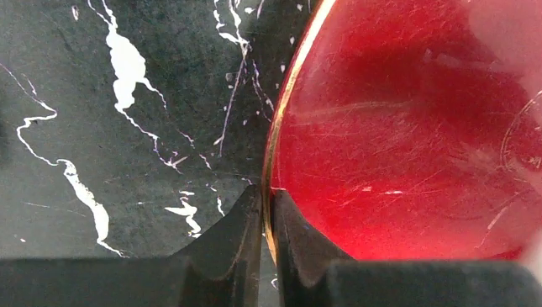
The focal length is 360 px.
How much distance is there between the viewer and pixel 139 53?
0.389ft

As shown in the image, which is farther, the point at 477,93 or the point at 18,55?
the point at 477,93

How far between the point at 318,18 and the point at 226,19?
0.030m

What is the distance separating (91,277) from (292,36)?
0.107 m

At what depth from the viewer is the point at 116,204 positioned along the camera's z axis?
0.157m

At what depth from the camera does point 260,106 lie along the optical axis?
0.139m

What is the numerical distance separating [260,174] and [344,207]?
43mm

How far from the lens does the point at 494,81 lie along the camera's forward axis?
5.64 inches

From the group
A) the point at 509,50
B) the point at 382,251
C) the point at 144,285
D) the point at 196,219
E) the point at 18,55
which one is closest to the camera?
the point at 144,285

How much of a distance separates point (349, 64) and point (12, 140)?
4.89 inches

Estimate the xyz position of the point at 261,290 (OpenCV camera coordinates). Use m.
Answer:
(-0.005, 0.082, 0.218)

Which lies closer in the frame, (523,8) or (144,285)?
(144,285)

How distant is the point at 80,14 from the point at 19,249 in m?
0.116

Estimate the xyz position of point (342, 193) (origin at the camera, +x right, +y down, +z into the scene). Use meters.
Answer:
(0.032, 0.018, 0.165)

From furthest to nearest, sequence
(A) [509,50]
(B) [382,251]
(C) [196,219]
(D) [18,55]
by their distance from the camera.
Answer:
1. (B) [382,251]
2. (C) [196,219]
3. (A) [509,50]
4. (D) [18,55]

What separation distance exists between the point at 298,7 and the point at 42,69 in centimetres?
8.5

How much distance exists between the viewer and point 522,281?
33 millimetres

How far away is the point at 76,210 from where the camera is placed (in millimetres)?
156

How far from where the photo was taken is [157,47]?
0.118m

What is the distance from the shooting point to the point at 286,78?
128mm

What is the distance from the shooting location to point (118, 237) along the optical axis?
0.170m

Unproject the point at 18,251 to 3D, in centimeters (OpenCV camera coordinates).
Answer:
(-11.5, 4.5, 16.4)

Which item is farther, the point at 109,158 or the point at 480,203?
the point at 480,203
